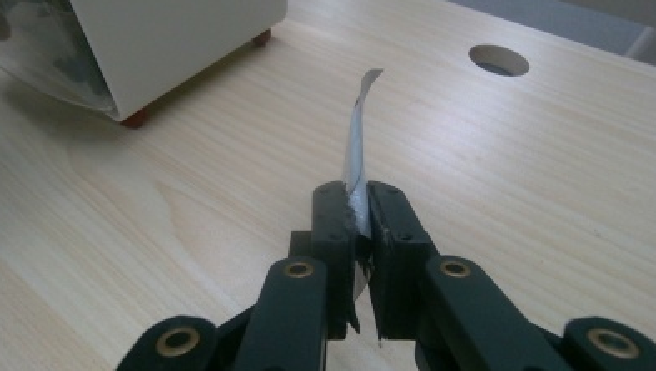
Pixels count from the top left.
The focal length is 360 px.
Which one is less deep in the scene, the point at 30,308 or the point at 164,155?
Should be the point at 30,308.
Distance of the point at 398,90 from the lens?
About 257mm from the camera.
What's the distance between the point at 308,228 and the point at 164,155?
About 93mm, straight-line.
Can you tell how far the point at 308,228 is from the camera?
Maybe 177mm.
Who is nearer to the camera, the point at 292,115 or the point at 65,298?
The point at 65,298 is closer to the camera.
